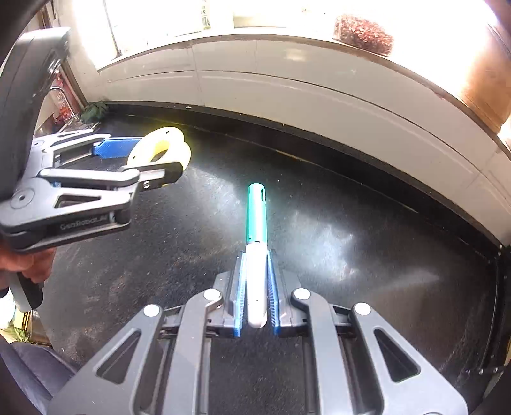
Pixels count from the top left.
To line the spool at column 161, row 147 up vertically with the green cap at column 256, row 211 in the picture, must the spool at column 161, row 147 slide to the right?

yes

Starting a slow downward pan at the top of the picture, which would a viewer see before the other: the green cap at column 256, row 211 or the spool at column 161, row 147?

the spool

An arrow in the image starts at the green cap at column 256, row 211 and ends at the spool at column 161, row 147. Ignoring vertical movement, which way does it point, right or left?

left

